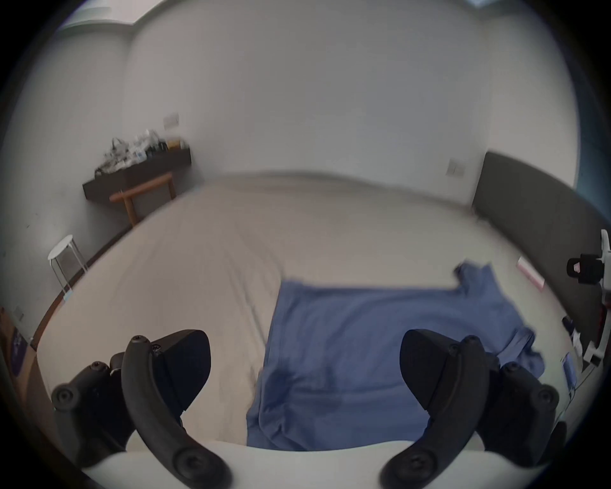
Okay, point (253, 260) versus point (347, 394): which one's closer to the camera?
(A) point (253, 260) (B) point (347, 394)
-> (B) point (347, 394)
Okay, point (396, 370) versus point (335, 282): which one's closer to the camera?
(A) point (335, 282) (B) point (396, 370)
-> (B) point (396, 370)
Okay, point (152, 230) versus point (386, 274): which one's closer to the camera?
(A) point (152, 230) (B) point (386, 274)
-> (B) point (386, 274)
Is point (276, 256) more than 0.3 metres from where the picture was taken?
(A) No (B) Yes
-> (B) Yes
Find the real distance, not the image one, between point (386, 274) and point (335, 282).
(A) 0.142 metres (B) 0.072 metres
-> (A) 0.142 metres
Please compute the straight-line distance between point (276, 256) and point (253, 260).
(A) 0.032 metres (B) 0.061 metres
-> (B) 0.061 metres
